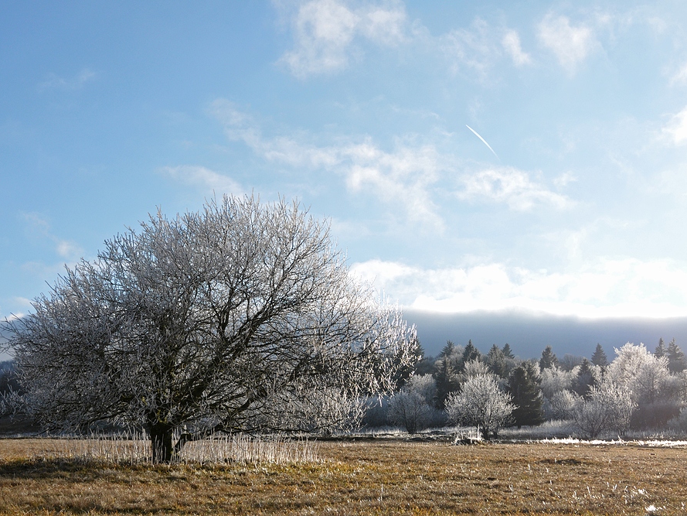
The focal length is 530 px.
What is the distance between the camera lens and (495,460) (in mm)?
24483

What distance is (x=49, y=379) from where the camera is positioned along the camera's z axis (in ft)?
58.4

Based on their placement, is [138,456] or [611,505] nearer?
[611,505]

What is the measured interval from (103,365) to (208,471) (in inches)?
185

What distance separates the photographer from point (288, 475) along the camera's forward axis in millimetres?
16801

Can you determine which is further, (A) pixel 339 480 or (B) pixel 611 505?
(A) pixel 339 480

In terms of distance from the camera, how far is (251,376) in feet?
58.6

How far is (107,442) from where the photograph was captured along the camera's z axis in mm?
20017

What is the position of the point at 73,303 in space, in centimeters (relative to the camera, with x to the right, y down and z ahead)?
(-902, 153, 1758)

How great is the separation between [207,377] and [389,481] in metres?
6.76

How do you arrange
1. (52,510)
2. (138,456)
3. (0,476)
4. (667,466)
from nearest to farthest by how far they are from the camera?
(52,510) → (0,476) → (138,456) → (667,466)

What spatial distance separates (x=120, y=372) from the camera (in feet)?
55.2

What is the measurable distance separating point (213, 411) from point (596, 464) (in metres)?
16.7

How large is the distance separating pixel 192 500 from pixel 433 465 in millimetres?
11709

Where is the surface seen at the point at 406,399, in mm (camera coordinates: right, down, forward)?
(8656, 19399, 72949)

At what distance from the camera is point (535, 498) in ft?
46.2

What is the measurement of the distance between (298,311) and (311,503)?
23.7 ft

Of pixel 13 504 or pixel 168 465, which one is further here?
pixel 168 465

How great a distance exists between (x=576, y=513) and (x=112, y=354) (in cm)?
1401

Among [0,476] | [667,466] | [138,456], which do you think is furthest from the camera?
[667,466]

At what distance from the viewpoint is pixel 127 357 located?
16.8 meters

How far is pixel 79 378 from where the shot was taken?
17.3 metres

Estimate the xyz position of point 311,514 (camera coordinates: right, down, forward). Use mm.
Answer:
(-685, 5508, 11426)
